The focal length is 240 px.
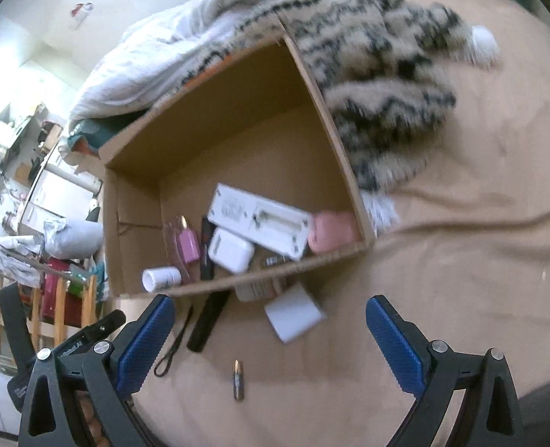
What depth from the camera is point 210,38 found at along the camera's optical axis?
44.9 centimetres

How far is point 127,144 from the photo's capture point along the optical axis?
0.768 feet

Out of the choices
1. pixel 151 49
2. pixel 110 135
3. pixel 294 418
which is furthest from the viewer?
pixel 151 49

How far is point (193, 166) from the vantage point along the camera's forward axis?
0.31 meters

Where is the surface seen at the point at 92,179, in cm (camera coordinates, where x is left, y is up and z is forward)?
(218.9, 54.7, 217.4)

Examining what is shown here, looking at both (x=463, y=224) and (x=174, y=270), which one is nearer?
(x=463, y=224)

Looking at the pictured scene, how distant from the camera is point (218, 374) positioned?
0.22 m

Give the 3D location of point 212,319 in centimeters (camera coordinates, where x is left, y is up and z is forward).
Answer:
(7.0, -10.7, 24.3)

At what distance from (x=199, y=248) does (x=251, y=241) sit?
0.274 ft

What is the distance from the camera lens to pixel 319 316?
18.2 centimetres

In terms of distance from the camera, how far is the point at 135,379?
59mm

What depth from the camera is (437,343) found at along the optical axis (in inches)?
2.47

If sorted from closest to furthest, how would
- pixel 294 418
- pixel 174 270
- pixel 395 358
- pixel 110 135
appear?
pixel 395 358, pixel 294 418, pixel 174 270, pixel 110 135

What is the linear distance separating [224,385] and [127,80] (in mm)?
644

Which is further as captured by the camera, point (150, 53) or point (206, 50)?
point (150, 53)

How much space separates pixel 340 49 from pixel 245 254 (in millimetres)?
254

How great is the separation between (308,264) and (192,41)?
67.1 centimetres

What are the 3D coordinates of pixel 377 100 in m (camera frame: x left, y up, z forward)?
(-0.094, 0.114, 0.181)

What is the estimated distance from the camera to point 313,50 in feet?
0.87

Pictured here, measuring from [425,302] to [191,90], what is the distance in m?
0.28

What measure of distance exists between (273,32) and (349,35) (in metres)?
0.17

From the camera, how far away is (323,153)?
0.766 feet

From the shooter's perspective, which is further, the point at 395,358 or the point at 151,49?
the point at 151,49
